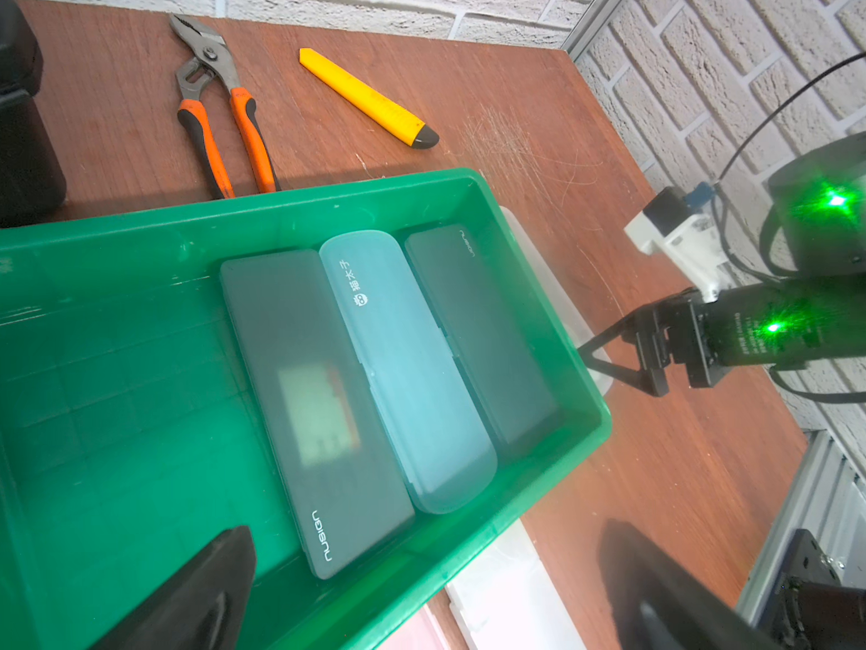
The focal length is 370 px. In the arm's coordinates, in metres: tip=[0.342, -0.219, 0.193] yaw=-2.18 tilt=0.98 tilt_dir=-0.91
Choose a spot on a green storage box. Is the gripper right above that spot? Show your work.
Green storage box: at (250, 205)
Spot straight below the gripper: (323, 527)
Error right in the picture ≈ -0.072 m
Error up in the picture ≈ 0.170 m
Picture right, in the arm's axes = (cos(yaw), sin(yaw)) = (cos(-2.18), sin(-2.18)) = (-0.572, -0.820)
Picture up, in the arm's axes = (-sin(yaw), cos(yaw)) = (0.820, -0.572)
Move = error right * picture right + error up * picture up = -0.072 * (-0.572, -0.820) + 0.170 * (0.820, -0.572) = (0.181, -0.038) m
Target = tip + move = (0.342, -0.219) + (0.181, -0.038) = (0.523, -0.257) m
Distance to move = sqrt(0.181^2 + (-0.038)^2) = 0.185 m
Lined up (within 0.02 m)? 0.185 >= 0.02, so no
